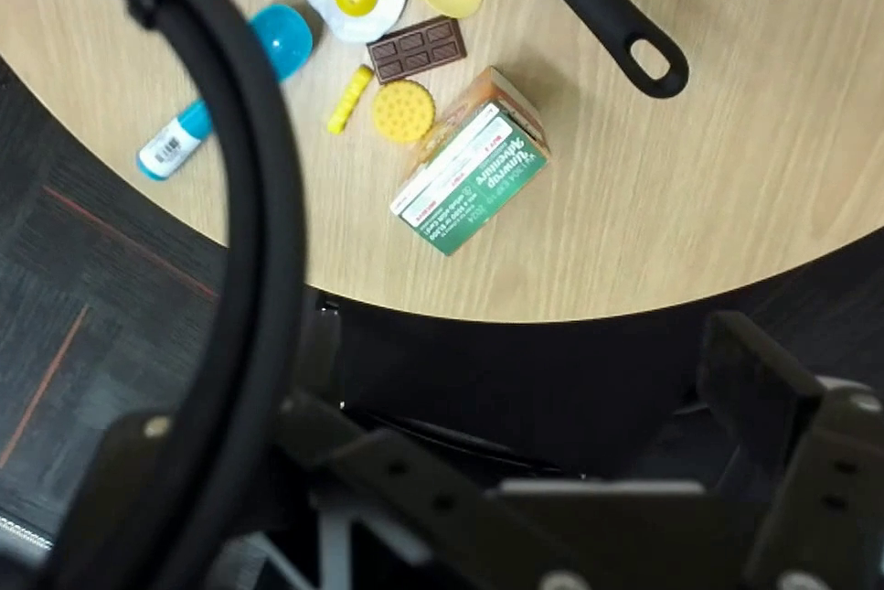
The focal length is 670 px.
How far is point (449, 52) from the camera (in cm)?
47.7
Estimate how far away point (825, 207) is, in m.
0.507
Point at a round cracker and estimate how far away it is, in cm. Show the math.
Location: (404, 111)
Edges: (404, 80), (404, 144)
Apparent span = 144 - 80 = 64 px
Real span ≈ 4.7 cm
Distance from the camera = focal length * real span / apparent span = 670 * 4.7 / 64 = 49.2 cm
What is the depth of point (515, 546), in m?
0.075
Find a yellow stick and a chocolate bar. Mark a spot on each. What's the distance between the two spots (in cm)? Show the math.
Yellow stick: pixel (350, 99), depth ≈ 50.0 cm
Chocolate bar: pixel (419, 49), depth ≈ 47.9 cm
Offset across the image ≈ 5.9 cm
Depth offset = 50.0 - 47.9 = 2.1 cm
Straight-line distance = sqrt(offset across the image^2 + depth offset^2) = sqrt(5.9^2 + 2.1^2) = 6.3 cm
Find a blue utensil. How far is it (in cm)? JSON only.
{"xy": [169, 147], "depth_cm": 50.8}
